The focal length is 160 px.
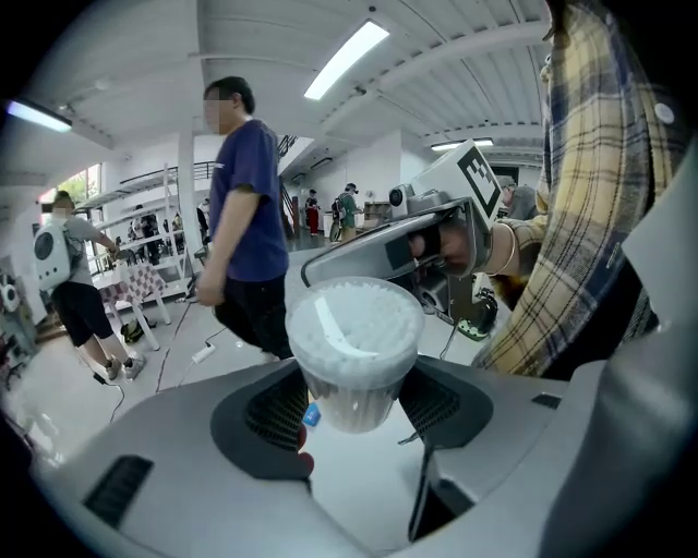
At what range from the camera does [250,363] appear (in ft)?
3.622

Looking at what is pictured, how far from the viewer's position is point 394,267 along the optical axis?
10.9cm

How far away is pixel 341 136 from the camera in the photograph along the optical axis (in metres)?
2.881

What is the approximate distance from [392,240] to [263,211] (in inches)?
24.05

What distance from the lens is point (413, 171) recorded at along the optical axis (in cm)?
306.8

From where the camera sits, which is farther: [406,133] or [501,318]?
[406,133]

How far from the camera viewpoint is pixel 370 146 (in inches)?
127.50

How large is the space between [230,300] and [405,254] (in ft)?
2.857

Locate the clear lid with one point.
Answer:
(354, 322)

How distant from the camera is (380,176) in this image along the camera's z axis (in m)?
3.284

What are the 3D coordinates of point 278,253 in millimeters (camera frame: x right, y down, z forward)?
(-303, -105, 654)

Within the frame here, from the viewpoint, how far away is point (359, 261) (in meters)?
0.106

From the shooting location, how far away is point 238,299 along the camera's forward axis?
2.182ft

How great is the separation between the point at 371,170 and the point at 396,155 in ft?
2.430

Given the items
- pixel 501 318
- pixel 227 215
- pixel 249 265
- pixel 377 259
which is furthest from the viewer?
pixel 501 318

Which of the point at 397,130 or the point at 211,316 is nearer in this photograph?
the point at 211,316

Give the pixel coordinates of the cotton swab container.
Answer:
[352,381]

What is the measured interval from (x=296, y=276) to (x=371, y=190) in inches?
102.05

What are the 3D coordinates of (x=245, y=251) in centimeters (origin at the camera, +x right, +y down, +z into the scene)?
(-40.2, -10.5, 56.6)
